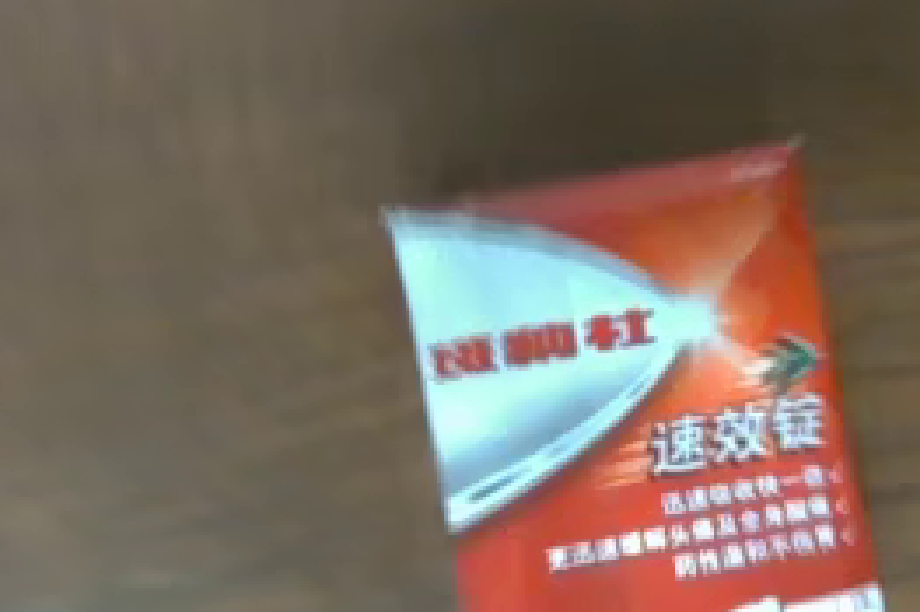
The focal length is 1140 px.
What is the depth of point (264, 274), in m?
0.211
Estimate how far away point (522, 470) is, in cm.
18.2
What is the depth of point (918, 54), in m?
0.229
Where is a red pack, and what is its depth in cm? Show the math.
Position in the image: (613, 295)
Edges: (442, 473), (837, 396)
Size in pixels = √((837 - 442)² + (473 - 396)²) = 402 px
Physical size ≈ 6.5 cm
Depth = focal length · physical size / size in pixels = 1140 · 6.5 / 402 = 18.4 cm
